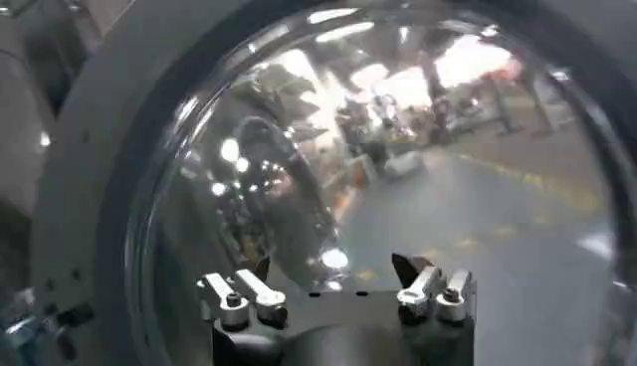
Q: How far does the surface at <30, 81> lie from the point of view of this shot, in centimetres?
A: 31.2 centimetres or so.
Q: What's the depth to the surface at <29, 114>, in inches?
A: The camera is 11.7 inches from the surface at <29, 114>.
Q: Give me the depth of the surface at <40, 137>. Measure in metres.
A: It's roughly 0.298 metres from the lens.
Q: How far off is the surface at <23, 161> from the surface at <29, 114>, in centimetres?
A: ~4.9 centimetres
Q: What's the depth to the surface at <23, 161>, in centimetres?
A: The camera is 27.9 centimetres from the surface at <23, 161>.
